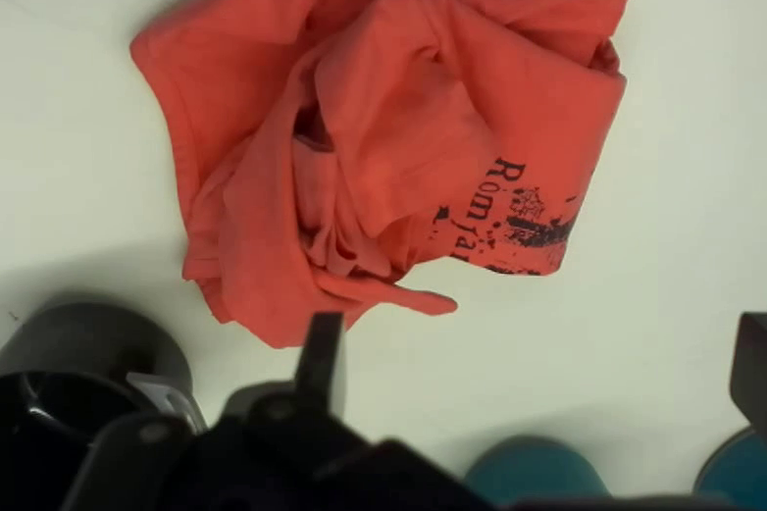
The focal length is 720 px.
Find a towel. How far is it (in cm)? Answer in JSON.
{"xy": [402, 89], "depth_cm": 32.9}
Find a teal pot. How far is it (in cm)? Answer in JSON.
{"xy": [536, 468], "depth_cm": 47.4}
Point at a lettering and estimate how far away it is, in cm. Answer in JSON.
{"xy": [484, 204], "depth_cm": 40.2}
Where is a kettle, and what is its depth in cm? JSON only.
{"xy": [750, 476], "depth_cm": 51.2}
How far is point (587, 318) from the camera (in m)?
0.466
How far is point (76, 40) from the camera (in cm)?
35.5
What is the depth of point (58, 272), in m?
0.403
